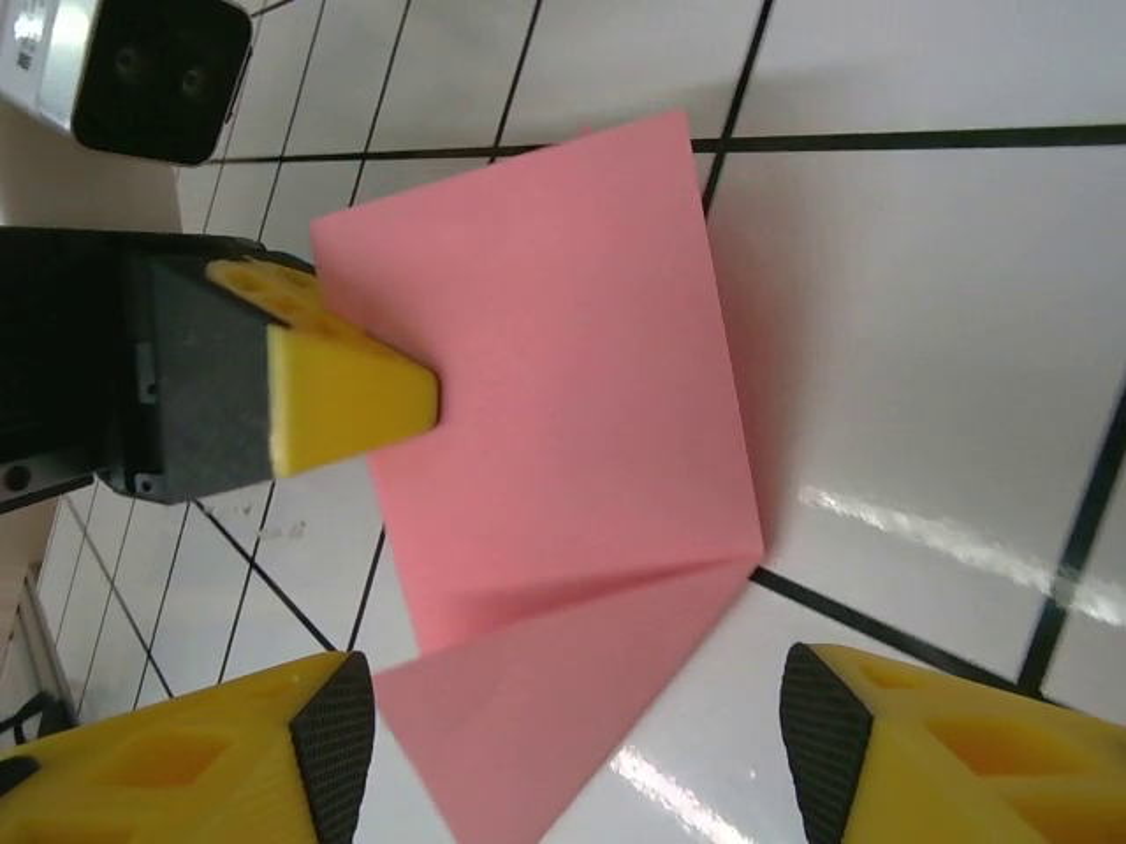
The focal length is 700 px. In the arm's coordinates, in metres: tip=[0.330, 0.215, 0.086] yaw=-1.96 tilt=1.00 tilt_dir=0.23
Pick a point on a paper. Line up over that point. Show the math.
Paper: at (572, 517)
Where the gripper would land: (812, 664)
Offset right in the image ≈ -0.041 m
Offset up in the image ≈ 0.033 m
Image right, in the arm's axes = (cos(yaw), sin(yaw)) = (cos(-1.96), sin(-1.96)) = (-0.379, -0.925)
Image up, in the arm's axes = (-sin(yaw), cos(yaw)) = (0.925, -0.379)
Move = offset right × image right + offset up × image up = -0.041 × (-0.379, -0.925) + 0.033 × (0.925, -0.379) = (0.046, 0.025) m
Goal = tip + move = (0.330, 0.215) + (0.046, 0.025) = (0.376, 0.240) m
Distance to move = √(0.046² + 0.025²) = 0.052 m
Lined up already (within 0.02 m)? 0.052 ≥ 0.02, so no
